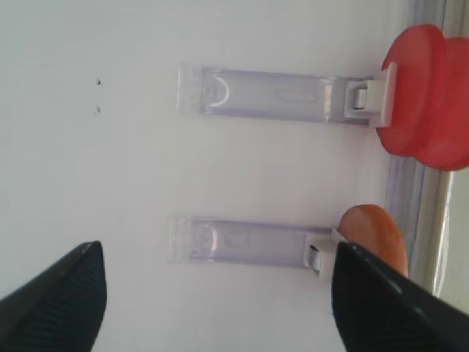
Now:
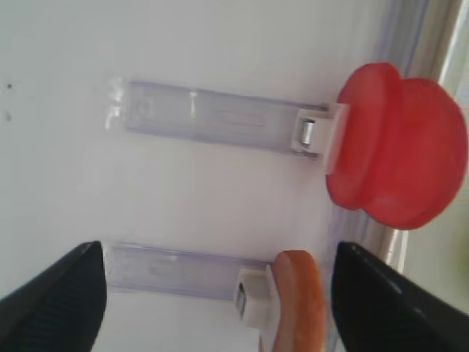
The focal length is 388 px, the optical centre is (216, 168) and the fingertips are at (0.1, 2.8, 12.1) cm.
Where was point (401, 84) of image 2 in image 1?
[444, 40]
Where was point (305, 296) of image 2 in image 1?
[382, 231]
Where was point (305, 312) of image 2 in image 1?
[385, 243]
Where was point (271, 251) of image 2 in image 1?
[335, 215]
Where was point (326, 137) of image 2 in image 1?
[380, 95]
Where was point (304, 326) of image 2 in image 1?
[386, 252]
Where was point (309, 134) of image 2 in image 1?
[361, 99]
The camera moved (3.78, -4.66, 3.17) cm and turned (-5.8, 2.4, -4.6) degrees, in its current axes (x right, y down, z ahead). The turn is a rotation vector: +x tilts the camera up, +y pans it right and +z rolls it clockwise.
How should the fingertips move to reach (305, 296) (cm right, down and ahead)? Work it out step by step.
Same point in image 1: (382, 231)
Lens distortion: small
With the camera's turn undone = (382, 231) rotated by (5.8, -2.4, 4.6) degrees = (357, 203)
Parallax in y = 203 - 296 = -93 px
Pixels from centre = 203 - 168 = 35 px
Depth = (focal length * move down - pixels from centre * move ahead) / parallax = (388 * (-4.66) - 35 * 3.17) / (-93) = (-1808.08 - 110.95) / (-93) = -1919.03 / (-93) = 20.6 cm
Right of the camera = (x - centre x) * depth / focal length = (305 - 216) * 20.6 / 388 = 4.7 cm
Down from the camera = (y - centre y) * depth / focal length = (296 - 168) * 20.6 / 388 = 6.8 cm
From the fingertips = (right, down, depth) - fingertips = (4.7, 6.8, 20.6) - (0.1, 2.8, 12.1) = (4.6, 4.0, 8.5) cm
Would closing now pinch that exact spot? no
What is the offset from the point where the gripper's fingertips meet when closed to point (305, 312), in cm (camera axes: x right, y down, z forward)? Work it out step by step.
Same point in image 1: (385, 243)
Lens distortion: small
With the camera's turn undone = (385, 243) rotated by (5.8, -2.4, 4.6) degrees = (359, 214)
Parallax in y = 214 - 312 = -98 px
Pixels from centre = 214 - 168 = 46 px
Depth = (focal length * move down - pixels from centre * move ahead) / parallax = (388 * (-4.66) - 46 * 3.17) / (-98) = (-1808.08 - 145.82) / (-98) = -1953.9 / (-98) = 19.9 cm
Right of the camera = (x - centre x) * depth / focal length = (305 - 216) * 19.9 / 388 = 4.6 cm
Down from the camera = (y - centre y) * depth / focal length = (312 - 168) * 19.9 / 388 = 7.4 cm
From the fingertips = (right, down, depth) - fingertips = (4.6, 7.4, 19.9) - (0.1, 2.8, 12.1) = (4.5, 4.6, 7.8) cm
Would closing now pinch that exact spot? no
